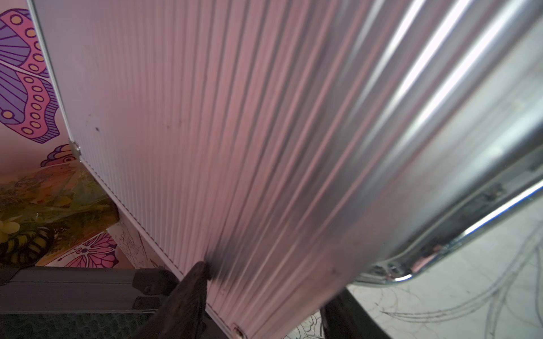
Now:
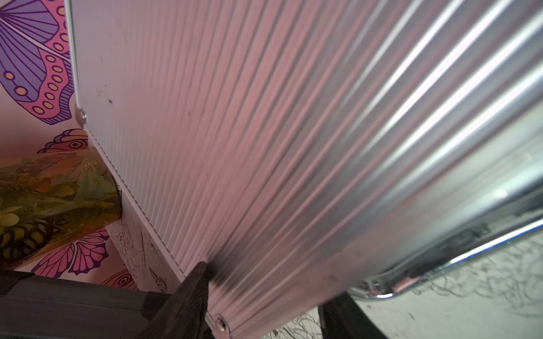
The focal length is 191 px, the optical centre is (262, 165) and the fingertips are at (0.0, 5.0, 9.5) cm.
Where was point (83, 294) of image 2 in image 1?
[79, 275]
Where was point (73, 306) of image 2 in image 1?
[71, 286]
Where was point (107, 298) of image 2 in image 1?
[100, 277]
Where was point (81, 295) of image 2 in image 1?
[76, 276]
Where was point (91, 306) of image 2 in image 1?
[87, 284]
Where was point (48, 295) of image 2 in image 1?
[46, 279]
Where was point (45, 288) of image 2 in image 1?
[45, 274]
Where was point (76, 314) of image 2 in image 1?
[74, 291]
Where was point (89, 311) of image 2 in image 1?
[85, 288]
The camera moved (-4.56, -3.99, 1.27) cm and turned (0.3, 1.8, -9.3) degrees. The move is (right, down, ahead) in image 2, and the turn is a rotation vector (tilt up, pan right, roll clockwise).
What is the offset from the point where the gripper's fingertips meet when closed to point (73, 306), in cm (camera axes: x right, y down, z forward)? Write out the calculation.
Same point in image 1: (71, 286)
Lens distortion: small
Without the rotation = (71, 286) rotated by (-0.3, -1.8, 9.3) degrees = (40, 257)
Parallax in y = 257 - 306 = -49 px
Pixels from centre = 257 - 165 = 92 px
Depth = (focal length * move down - pixels from centre * move ahead) / parallax = (191 * (-3.99) - 92 * 1.27) / (-49) = (-762.09 - 116.84) / (-49) = -878.93 / (-49) = 17.9 cm
Right of the camera ≈ -17.8 cm
Down from the camera ≈ 12.5 cm
Offset = (right, down, depth) - fingertips = (-17.8, 12.5, 17.9) - (0.0, 5.0, 9.5) = (-17.8, 7.5, 8.4) cm
Would closing now pinch that exact spot? no
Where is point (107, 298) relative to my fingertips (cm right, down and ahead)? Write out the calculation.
Same point in image 1: (100, 277)
Lens distortion: small
Without the rotation = (100, 277) rotated by (-0.3, -1.8, 9.3) degrees = (72, 253)
Parallax in y = 253 - 298 = -45 px
Pixels from centre = 253 - 165 = 88 px
Depth = (focal length * move down - pixels from centre * move ahead) / parallax = (191 * (-3.99) - 88 * 1.27) / (-45) = (-762.09 - 111.76) / (-45) = -873.85 / (-45) = 19.4 cm
Right of the camera ≈ -15.8 cm
Down from the camera ≈ 12.8 cm
Offset = (right, down, depth) - fingertips = (-15.8, 12.8, 19.4) - (0.0, 5.0, 9.5) = (-15.8, 7.8, 9.9) cm
Would closing now pinch that exact spot? no
